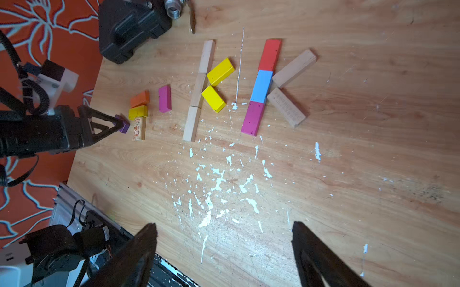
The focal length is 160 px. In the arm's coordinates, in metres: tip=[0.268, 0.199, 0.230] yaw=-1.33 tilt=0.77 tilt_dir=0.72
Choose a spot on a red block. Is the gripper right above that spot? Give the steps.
Red block: pixel (272, 48)
Spot straight below the gripper: (276, 194)
Gap right in the image ≈ 0.010 m (measured parallel to the ground, though from here the point appears left of the landing spot)
Gap up in the image ≈ 0.259 m
Image right, in the arm's axes = (cos(yaw), sin(yaw)) = (cos(-1.33), sin(-1.33)) = (0.238, -0.971)
Image up, in the arm's axes = (-sin(yaw), cos(yaw)) = (0.971, 0.238)
Move = gap right × image right + gap up × image up = 0.010 × (0.238, -0.971) + 0.259 × (0.971, 0.238) = (0.254, 0.052) m
New position = tip + move = (0.268, 0.199) + (0.254, 0.052) = (0.522, 0.251) m
Length of the move = √(0.254² + 0.052²) = 0.259 m
Lined up (within 0.02 m)? 0.259 ≥ 0.02, so no
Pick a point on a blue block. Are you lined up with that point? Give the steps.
Blue block: pixel (264, 75)
Spot straight below the gripper: (276, 194)
Gap right in the image ≈ -0.007 m
Gap up in the image ≈ 0.210 m
Image right, in the arm's axes = (cos(yaw), sin(yaw)) = (cos(-1.33), sin(-1.33)) = (0.238, -0.971)
Image up, in the arm's axes = (-sin(yaw), cos(yaw)) = (0.971, 0.238)
Move = gap right × image right + gap up × image up = -0.007 × (0.238, -0.971) + 0.210 × (0.971, 0.238) = (0.202, 0.057) m
New position = tip + move = (0.268, 0.199) + (0.202, 0.057) = (0.470, 0.256) m
Length of the move = √(0.202² + 0.057²) = 0.210 m
Lined up (within 0.02 m)? 0.210 ≥ 0.02, so no
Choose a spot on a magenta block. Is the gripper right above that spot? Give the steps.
Magenta block: pixel (254, 113)
Spot straight below the gripper: (276, 194)
Gap right in the image ≈ -0.029 m
Gap up in the image ≈ 0.141 m
Image right, in the arm's axes = (cos(yaw), sin(yaw)) = (cos(-1.33), sin(-1.33)) = (0.238, -0.971)
Image up, in the arm's axes = (-sin(yaw), cos(yaw)) = (0.971, 0.238)
Move = gap right × image right + gap up × image up = -0.029 × (0.238, -0.971) + 0.141 × (0.971, 0.238) = (0.130, 0.062) m
New position = tip + move = (0.268, 0.199) + (0.130, 0.062) = (0.398, 0.261) m
Length of the move = √(0.130² + 0.062²) = 0.144 m
Lined up (within 0.02 m)? 0.144 ≥ 0.02, so no
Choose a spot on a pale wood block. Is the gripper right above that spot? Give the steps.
Pale wood block: pixel (293, 115)
Spot straight below the gripper: (276, 194)
Gap right in the image ≈ 0.039 m
Gap up in the image ≈ 0.128 m
Image right, in the arm's axes = (cos(yaw), sin(yaw)) = (cos(-1.33), sin(-1.33)) = (0.238, -0.971)
Image up, in the arm's axes = (-sin(yaw), cos(yaw)) = (0.971, 0.238)
Move = gap right × image right + gap up × image up = 0.039 × (0.238, -0.971) + 0.128 × (0.971, 0.238) = (0.134, -0.007) m
New position = tip + move = (0.268, 0.199) + (0.134, -0.007) = (0.402, 0.192) m
Length of the move = √(0.134² + (-0.007)²) = 0.134 m
Lined up (within 0.02 m)? 0.134 ≥ 0.02, so no
